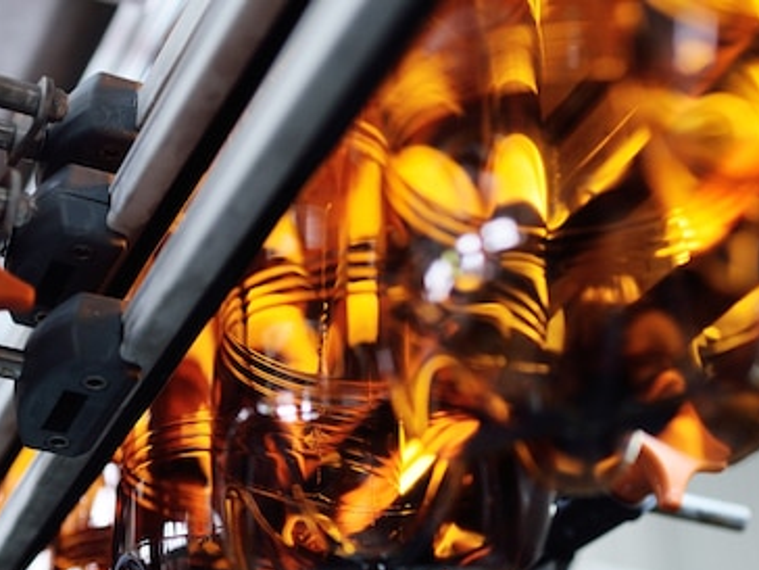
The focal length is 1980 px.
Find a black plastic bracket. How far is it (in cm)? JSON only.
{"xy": [71, 374], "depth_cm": 70.2}
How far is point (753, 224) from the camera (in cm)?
63.9
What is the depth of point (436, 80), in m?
0.65
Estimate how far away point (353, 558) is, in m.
0.72
